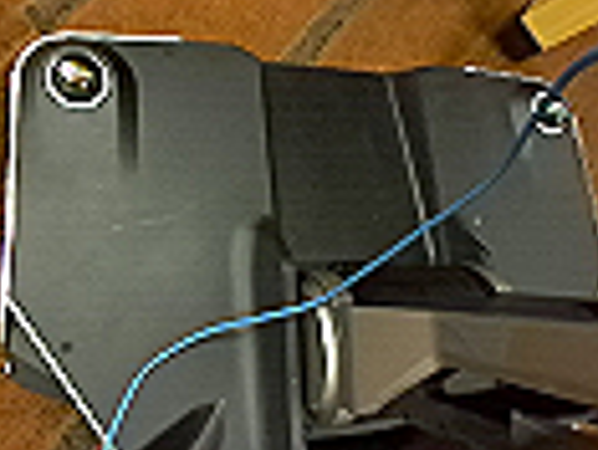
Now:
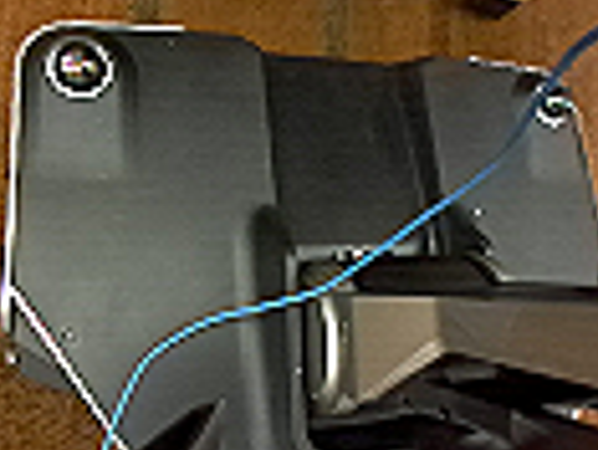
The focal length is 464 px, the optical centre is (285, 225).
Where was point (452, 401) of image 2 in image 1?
[449, 416]
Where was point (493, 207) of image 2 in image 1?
[493, 217]
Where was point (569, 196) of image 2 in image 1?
[569, 206]
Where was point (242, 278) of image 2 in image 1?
[241, 289]
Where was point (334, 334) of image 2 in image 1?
[333, 346]
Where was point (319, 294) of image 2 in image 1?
[318, 304]
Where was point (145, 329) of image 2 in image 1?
[143, 340]
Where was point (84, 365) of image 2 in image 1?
[79, 376]
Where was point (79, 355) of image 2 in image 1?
[74, 366]
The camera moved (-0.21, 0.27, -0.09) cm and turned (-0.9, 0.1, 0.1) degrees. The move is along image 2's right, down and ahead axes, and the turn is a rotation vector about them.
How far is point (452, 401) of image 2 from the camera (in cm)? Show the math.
Same point in image 1: (449, 416)
Lens distortion: small
With the camera's turn undone = (449, 416) rotated by (0.9, -0.1, -0.1) degrees = (447, 407)
Shift in y = 407 - 401 = 6 px, too small to triangulate
Depth: about 26.3 cm
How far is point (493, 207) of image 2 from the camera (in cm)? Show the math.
Same point in image 1: (493, 217)
Lens distortion: small
With the camera's turn undone = (493, 217) rotated by (0.9, -0.1, -0.1) degrees = (492, 209)
Shift in y = 209 - 207 = 2 px, too small to triangulate
Depth: about 52.2 cm
